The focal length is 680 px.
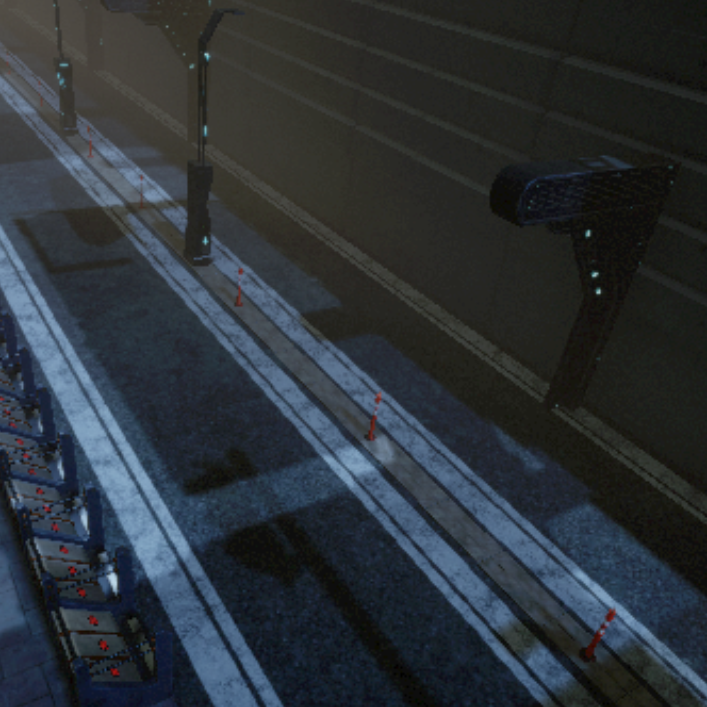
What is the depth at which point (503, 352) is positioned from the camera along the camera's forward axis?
1562 cm

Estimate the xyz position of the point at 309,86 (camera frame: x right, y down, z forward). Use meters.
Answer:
(-1.31, -7.48, 19.81)

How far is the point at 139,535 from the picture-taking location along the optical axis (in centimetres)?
950

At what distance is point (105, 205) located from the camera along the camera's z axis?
19623mm

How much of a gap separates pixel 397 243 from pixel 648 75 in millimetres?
7401

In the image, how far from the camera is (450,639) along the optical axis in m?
8.82

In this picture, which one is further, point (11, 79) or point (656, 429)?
point (11, 79)

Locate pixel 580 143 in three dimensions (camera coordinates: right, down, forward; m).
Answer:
(4.11, -3.79, 13.06)

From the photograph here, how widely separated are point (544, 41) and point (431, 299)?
6.13 metres

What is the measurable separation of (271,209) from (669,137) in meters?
12.2

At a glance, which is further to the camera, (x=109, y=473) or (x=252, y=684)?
(x=109, y=473)

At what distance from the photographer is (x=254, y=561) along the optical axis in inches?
372

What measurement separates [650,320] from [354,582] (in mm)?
7184

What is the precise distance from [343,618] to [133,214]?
14383 mm

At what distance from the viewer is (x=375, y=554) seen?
9888 mm

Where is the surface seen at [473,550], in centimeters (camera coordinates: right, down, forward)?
(179, 301, 1023)

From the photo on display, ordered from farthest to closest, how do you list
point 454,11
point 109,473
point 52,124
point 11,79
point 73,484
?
1. point 11,79
2. point 52,124
3. point 454,11
4. point 109,473
5. point 73,484

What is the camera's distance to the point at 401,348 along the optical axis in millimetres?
15126

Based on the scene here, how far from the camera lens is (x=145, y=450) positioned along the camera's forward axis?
36.3 feet

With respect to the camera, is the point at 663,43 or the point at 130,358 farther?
the point at 130,358

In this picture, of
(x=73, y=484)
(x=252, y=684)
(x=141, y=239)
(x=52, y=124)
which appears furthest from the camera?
(x=52, y=124)

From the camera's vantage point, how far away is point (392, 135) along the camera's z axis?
56.7 feet

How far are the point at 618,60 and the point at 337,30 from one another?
27.5 feet
